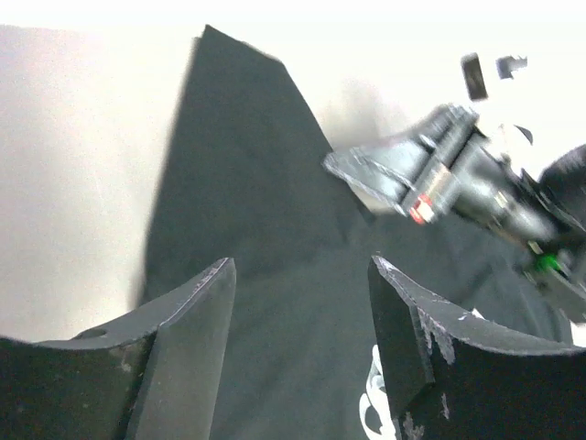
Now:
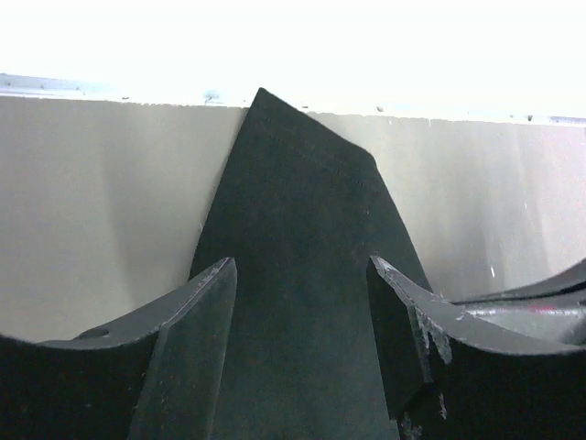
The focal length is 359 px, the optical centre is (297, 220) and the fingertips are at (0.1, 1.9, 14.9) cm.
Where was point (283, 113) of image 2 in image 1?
[225, 44]
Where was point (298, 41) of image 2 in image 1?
out of view
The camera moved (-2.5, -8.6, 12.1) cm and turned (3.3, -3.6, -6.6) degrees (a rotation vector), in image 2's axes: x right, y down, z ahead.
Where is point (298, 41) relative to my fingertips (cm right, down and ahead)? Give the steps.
Same point in image 1: out of view, so can't triangulate
Depth by eye ≈ 18.8 cm
Right of the camera = (x - centre x) · depth / focal length = (298 - 297) · 18.8 / 359 = 0.1 cm
Down from the camera = (y - centre y) · depth / focal length = (41 - 220) · 18.8 / 359 = -9.4 cm
Offset = (right, down, depth) - fingertips = (0.1, -9.4, 18.8) - (0.1, 1.9, 14.9) = (0.0, -11.3, 3.9) cm
If I closed now, would that point be between the fingertips? no
